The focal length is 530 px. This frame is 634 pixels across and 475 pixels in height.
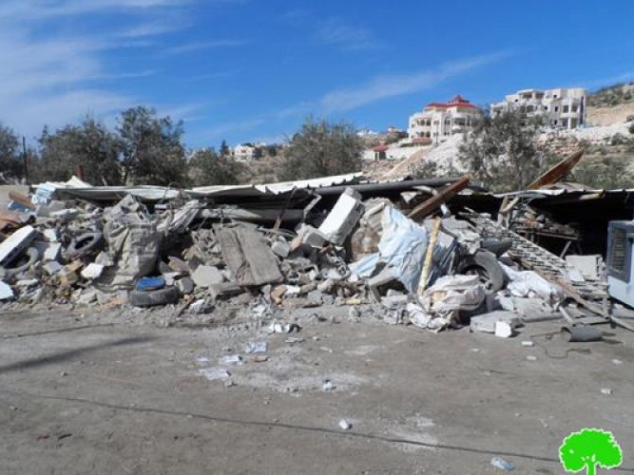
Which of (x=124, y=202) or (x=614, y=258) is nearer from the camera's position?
(x=614, y=258)

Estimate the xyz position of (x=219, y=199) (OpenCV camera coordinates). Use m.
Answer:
(-1.97, -0.77, 10.54)

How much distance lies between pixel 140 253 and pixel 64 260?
161 centimetres

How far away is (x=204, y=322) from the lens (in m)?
7.59

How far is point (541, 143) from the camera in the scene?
21.9 meters

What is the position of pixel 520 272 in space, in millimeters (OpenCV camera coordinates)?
(3568, 609, 9347)

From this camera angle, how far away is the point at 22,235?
30.9 ft

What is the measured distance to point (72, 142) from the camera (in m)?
22.4

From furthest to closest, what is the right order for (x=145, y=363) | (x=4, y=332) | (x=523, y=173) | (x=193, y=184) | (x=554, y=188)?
(x=193, y=184), (x=523, y=173), (x=554, y=188), (x=4, y=332), (x=145, y=363)

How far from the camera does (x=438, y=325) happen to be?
7159mm

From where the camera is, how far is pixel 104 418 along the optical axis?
13.9 feet

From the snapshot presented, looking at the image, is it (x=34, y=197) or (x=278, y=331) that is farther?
(x=34, y=197)

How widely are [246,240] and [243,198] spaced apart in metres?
1.49

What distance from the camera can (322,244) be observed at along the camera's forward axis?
31.6ft

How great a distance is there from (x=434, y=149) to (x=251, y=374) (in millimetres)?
39795

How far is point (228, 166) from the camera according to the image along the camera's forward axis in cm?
2905

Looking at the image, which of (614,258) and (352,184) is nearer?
(614,258)

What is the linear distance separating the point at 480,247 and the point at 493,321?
2442 mm

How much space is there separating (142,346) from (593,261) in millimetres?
9569

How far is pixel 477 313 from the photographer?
767 cm

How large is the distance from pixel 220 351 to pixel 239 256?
3.03 metres

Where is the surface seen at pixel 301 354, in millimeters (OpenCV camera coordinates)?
(-179, 1368, 6138)

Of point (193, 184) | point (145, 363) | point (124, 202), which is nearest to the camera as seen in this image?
point (145, 363)
